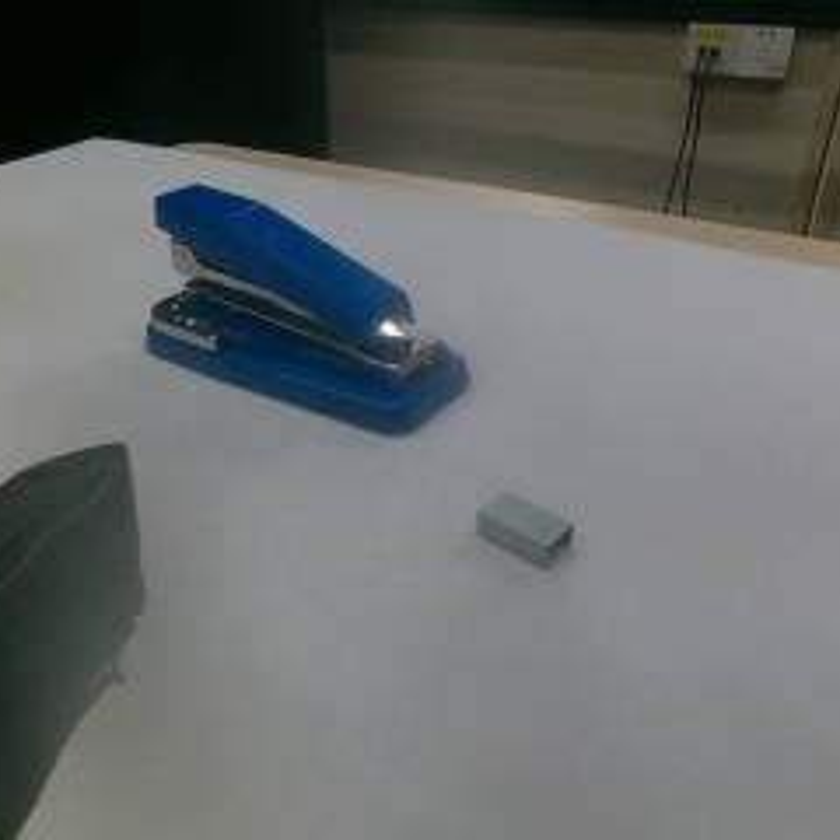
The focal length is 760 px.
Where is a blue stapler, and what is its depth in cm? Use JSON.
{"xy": [288, 323], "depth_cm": 28.1}
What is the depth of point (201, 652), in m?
0.182
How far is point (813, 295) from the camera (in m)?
0.343
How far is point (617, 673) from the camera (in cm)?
17.4
